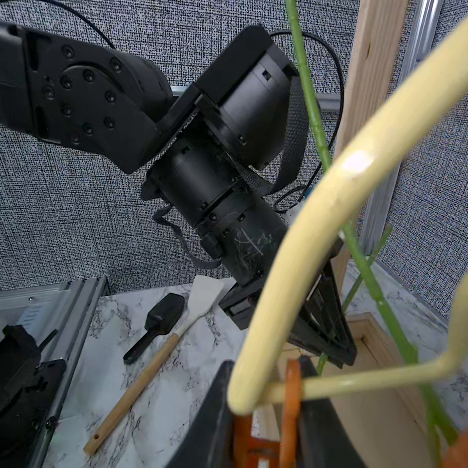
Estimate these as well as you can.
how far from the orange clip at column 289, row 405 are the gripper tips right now The gap is 0.03 m.
